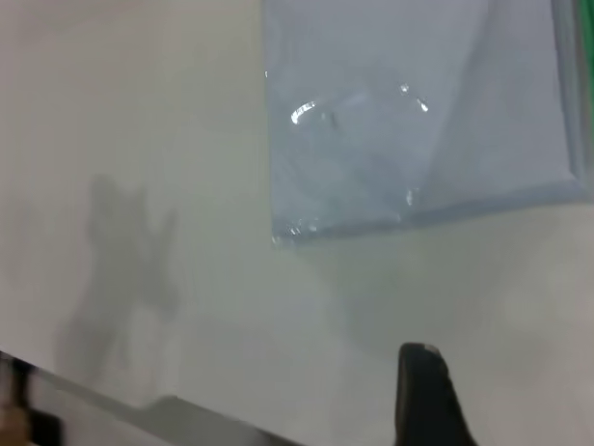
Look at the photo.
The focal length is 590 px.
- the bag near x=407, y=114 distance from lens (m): 0.353
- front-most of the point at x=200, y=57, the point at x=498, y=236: point at x=498, y=236
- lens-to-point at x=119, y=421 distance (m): 0.564
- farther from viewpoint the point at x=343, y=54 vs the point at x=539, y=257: point at x=343, y=54
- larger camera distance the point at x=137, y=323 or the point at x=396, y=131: point at x=137, y=323
